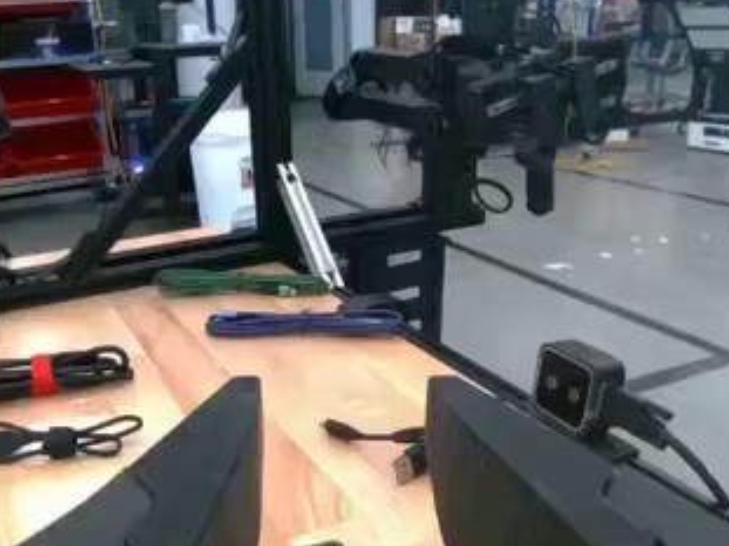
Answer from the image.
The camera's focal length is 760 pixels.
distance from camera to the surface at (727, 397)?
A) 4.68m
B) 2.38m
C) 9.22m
B
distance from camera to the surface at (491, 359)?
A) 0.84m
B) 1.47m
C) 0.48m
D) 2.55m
D
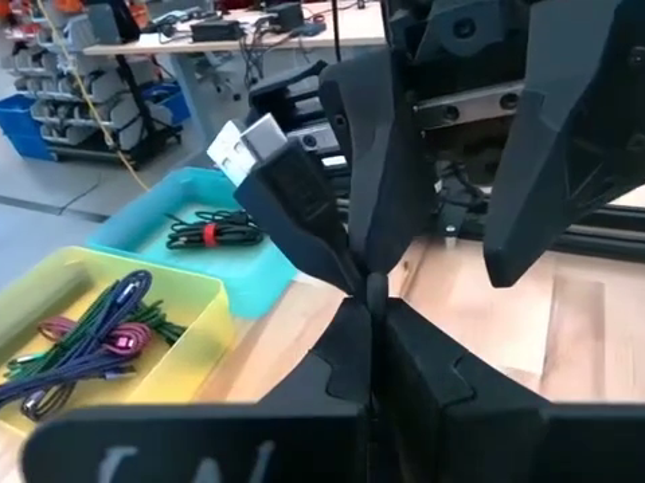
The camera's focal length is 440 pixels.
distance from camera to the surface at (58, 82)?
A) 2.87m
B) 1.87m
A
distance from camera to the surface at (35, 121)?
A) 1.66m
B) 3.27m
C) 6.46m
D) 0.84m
B
